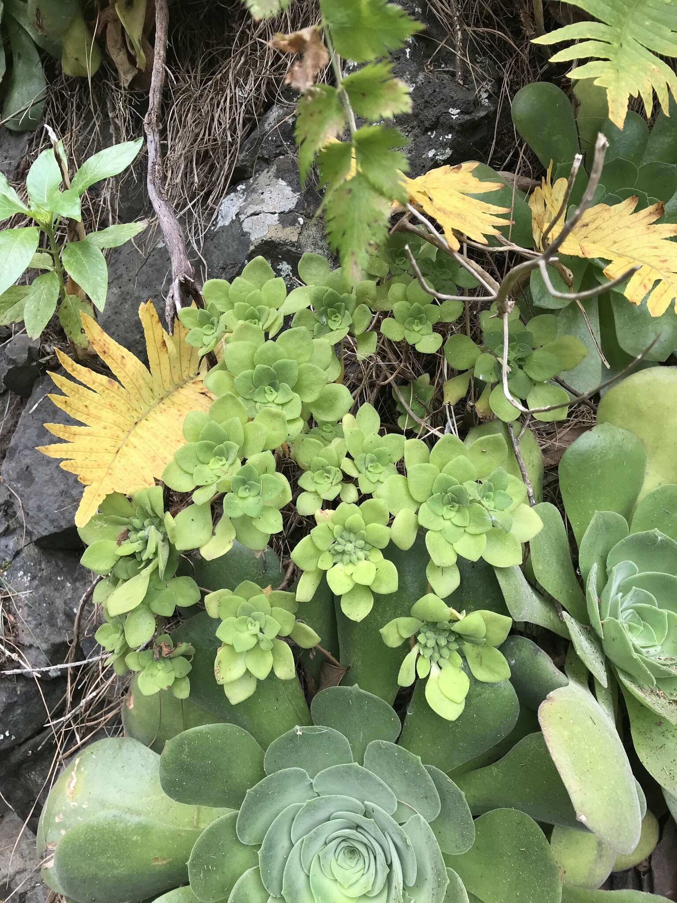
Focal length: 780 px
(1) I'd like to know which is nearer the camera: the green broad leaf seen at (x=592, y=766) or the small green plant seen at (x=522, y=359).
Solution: the green broad leaf
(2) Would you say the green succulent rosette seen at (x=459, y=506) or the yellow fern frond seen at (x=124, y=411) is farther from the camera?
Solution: the yellow fern frond
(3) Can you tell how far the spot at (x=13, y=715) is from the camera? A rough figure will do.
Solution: 0.53 m
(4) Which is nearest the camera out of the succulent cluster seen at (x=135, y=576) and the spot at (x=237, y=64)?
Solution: the succulent cluster seen at (x=135, y=576)
